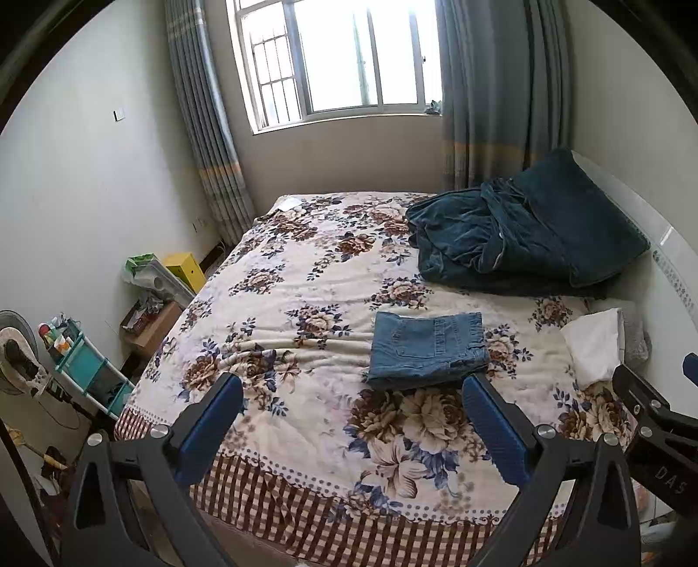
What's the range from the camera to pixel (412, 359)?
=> The depth is 0.75 m.
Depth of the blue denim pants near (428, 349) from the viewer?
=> Close to 0.77 m.
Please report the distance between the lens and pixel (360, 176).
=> That's 2.07 m.
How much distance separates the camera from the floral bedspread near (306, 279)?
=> Roughly 1.23 m.
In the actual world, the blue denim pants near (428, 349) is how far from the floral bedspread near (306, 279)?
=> It's about 0.68 m.
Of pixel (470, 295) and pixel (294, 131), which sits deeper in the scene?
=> I'd go with pixel (294, 131).
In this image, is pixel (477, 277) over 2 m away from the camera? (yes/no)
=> no
